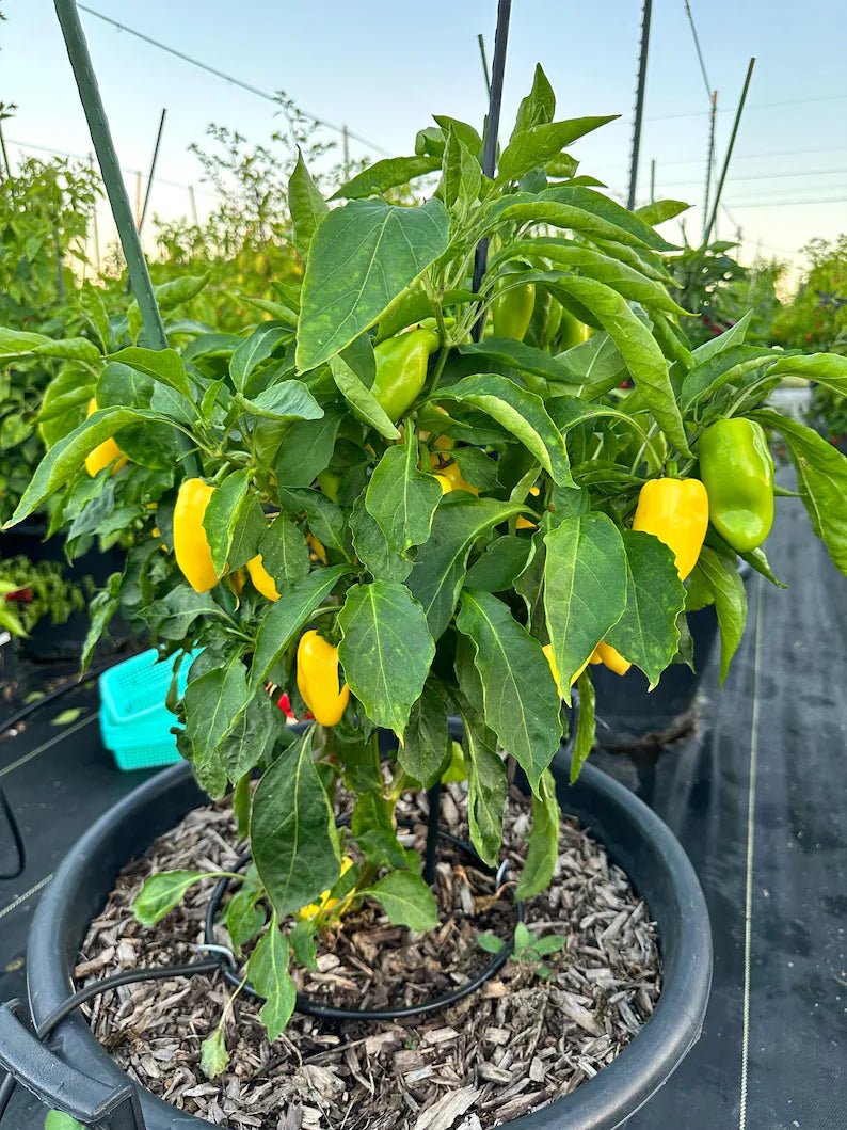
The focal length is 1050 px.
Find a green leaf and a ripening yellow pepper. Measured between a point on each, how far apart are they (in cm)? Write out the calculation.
Green leaf: at (513, 684), depth ≈ 57.4 cm
Ripening yellow pepper: at (193, 535), depth ≈ 62.0 cm
Offset in the image plane ≈ 20.2 cm
Depth offset = 62.0 - 57.4 = 4.6 cm
Distance = sqrt(offset in the image plane^2 + depth offset^2) = sqrt(20.2^2 + 4.6^2) = 20.7 cm
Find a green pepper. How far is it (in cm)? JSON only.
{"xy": [737, 481], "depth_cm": 56.2}
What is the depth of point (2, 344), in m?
0.60
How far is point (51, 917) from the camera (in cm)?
81.8
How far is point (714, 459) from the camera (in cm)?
57.4
